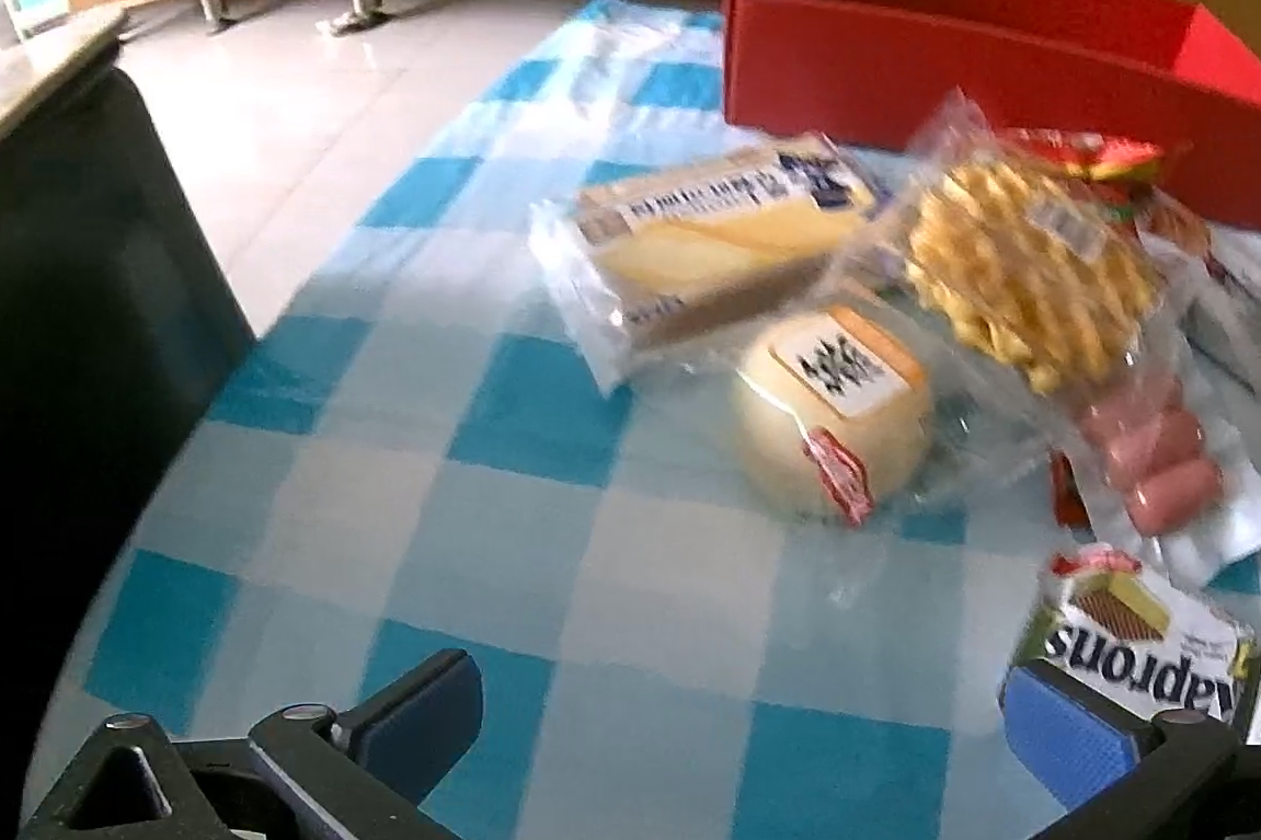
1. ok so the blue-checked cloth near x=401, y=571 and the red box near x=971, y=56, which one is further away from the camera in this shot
the red box
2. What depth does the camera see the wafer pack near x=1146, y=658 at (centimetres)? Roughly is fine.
approx. 20 centimetres
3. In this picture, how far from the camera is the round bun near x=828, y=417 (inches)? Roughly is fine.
approx. 8 inches
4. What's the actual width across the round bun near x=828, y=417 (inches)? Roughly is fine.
approx. 2 inches
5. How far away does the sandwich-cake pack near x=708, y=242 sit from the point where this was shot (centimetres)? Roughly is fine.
approx. 28 centimetres
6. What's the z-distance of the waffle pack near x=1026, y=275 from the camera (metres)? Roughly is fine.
approx. 0.23 metres
